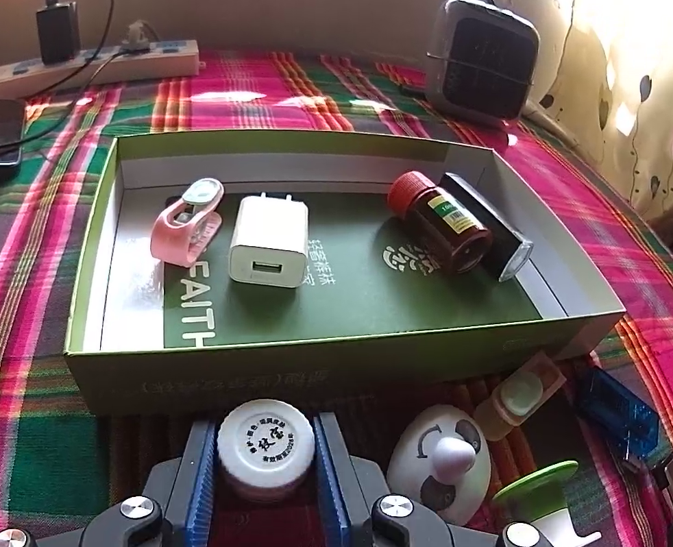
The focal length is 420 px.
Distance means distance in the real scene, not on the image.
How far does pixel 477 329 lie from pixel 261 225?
0.322 feet

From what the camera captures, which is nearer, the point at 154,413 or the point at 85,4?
the point at 154,413

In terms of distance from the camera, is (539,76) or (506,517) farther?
(539,76)

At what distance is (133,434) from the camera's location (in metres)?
0.121

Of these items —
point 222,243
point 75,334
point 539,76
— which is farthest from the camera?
point 539,76

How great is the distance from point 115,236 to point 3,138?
6.27 inches

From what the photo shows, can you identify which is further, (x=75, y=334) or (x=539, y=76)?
(x=539, y=76)

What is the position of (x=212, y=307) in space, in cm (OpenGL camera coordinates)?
(-5.0, -1.4, -16.6)

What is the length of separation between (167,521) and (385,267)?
0.527 feet

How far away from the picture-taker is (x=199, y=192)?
187 mm

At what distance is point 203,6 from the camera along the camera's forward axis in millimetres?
462

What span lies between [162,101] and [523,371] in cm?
32.6

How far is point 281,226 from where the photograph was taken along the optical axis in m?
0.182

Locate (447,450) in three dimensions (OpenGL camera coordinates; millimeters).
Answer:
(35, -52, -117)

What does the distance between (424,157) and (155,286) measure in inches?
7.15

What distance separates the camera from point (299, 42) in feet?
1.723

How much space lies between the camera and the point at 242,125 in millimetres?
305

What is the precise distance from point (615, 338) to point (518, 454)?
0.124 metres

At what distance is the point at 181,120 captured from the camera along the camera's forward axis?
29.1cm

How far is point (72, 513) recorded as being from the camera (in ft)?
0.315

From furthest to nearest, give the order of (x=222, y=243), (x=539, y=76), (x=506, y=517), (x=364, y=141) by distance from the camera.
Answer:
(x=539, y=76), (x=364, y=141), (x=222, y=243), (x=506, y=517)

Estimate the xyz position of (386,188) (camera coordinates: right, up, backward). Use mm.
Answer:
(32, 53, -260)

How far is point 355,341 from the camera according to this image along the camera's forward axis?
4.90 inches
